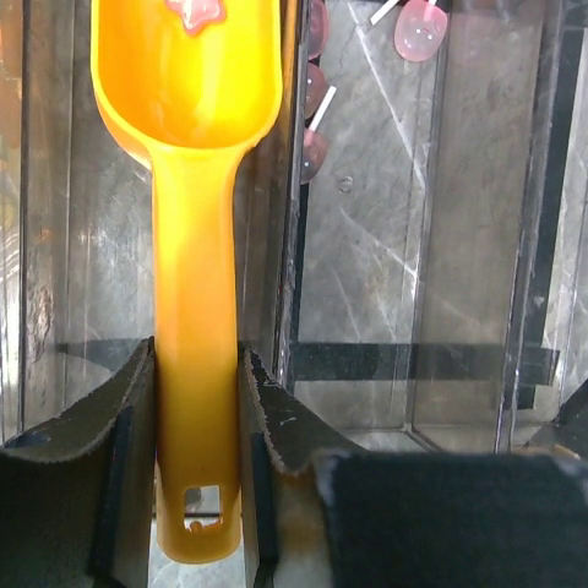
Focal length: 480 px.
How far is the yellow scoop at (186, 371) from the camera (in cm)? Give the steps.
True span ≈ 16.5 cm
Endpoints: (186, 33), (186, 561)
Apparent span = 561 − 33 = 528 px
Depth = focal length × true span / apparent span = 480 × 16.5 / 528 = 15.0 cm
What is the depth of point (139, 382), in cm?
10.7
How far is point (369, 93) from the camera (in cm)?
20.3
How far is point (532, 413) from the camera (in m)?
0.230
